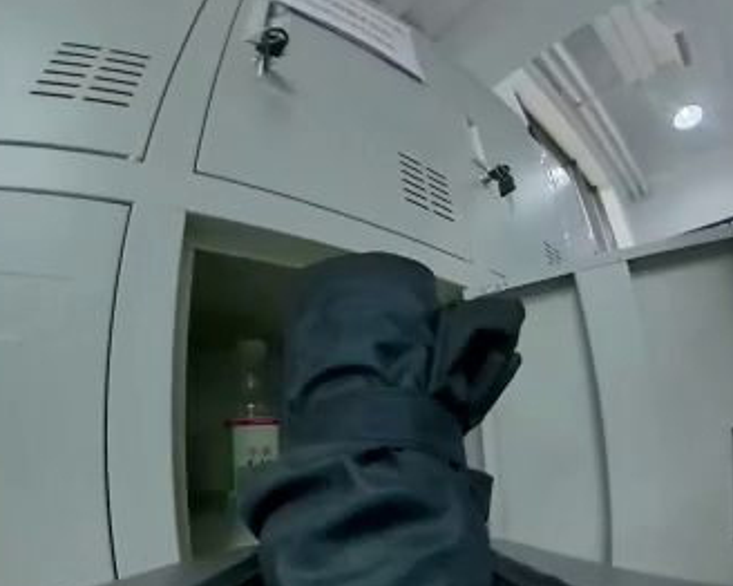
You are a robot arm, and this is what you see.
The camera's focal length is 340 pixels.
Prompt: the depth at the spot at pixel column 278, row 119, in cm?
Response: 25.0 centimetres.

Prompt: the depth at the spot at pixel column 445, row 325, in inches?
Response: 4.4 inches.

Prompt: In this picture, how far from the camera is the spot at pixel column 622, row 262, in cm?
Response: 24.0 centimetres.

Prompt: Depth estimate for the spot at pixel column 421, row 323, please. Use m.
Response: 0.113 metres.

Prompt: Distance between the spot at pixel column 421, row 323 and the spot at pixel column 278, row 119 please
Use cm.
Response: 21.5 centimetres.

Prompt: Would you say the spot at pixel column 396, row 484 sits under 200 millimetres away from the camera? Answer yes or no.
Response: Yes.

